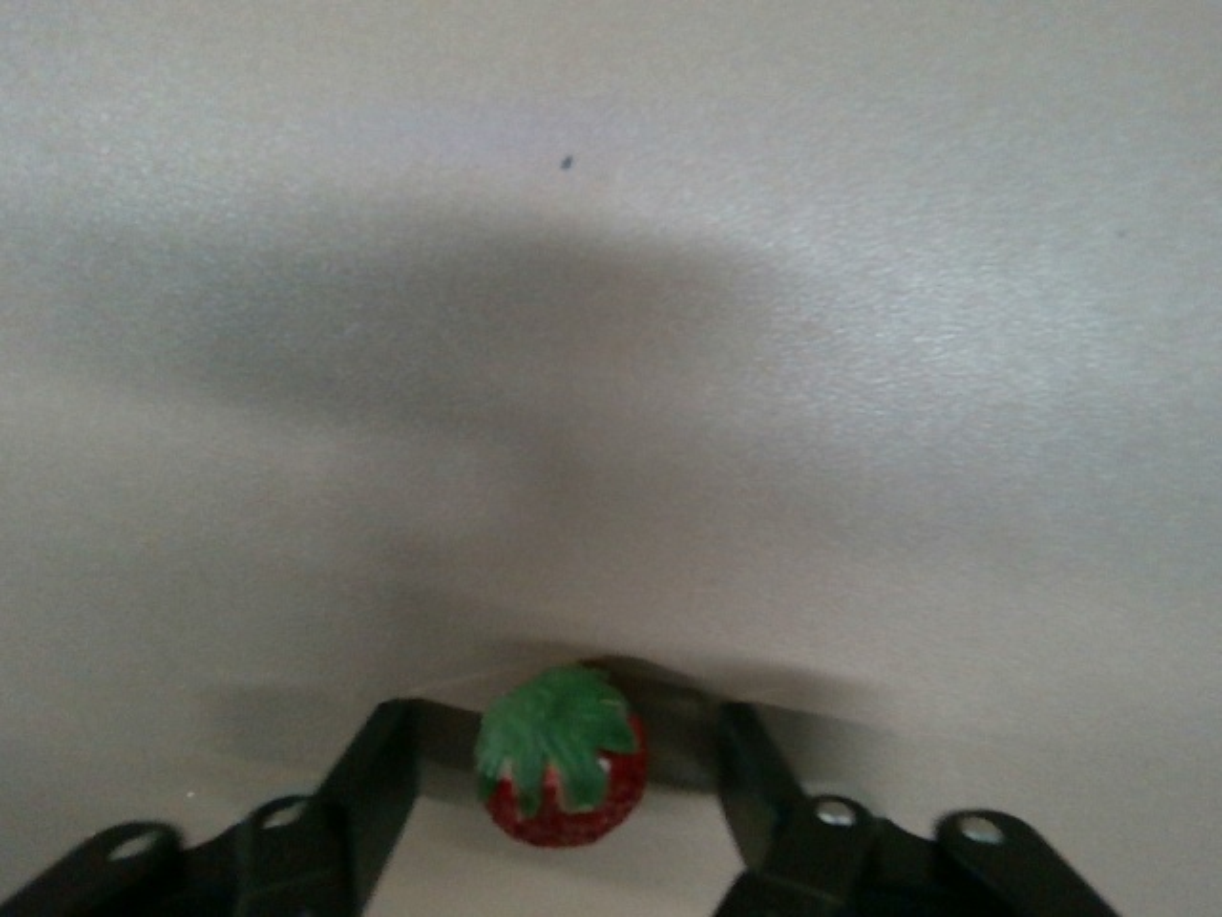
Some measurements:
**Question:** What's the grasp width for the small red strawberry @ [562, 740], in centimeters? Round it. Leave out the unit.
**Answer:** 3

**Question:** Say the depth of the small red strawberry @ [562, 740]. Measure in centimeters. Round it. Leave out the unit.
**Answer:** 13

